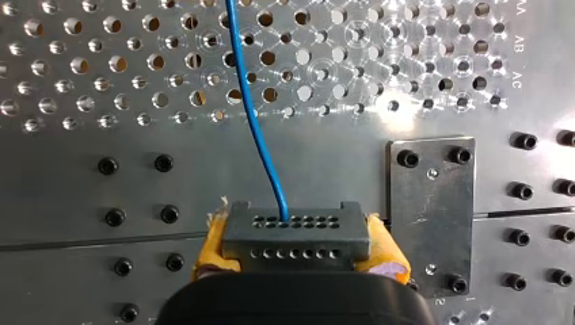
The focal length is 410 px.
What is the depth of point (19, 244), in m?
0.24
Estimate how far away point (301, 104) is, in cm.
23.1
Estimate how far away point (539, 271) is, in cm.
26.4
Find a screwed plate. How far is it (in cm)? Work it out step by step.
Location: (430, 209)
Endpoints: (431, 138), (431, 297)
Apparent size = 297 − 138 = 159 px
Actual size ≈ 10.0 cm
Depth = focal length × actual size / apparent size = 410 × 10.0 / 159 = 25.8 cm
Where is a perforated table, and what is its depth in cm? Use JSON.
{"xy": [82, 67], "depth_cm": 21.9}
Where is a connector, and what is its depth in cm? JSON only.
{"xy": [296, 234], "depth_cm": 11.3}
